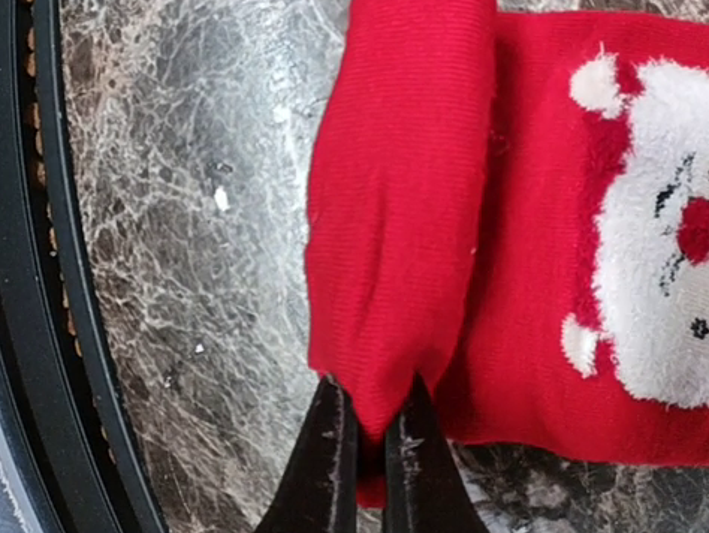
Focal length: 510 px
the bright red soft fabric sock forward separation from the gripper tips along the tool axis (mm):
20
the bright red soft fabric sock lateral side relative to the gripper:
right
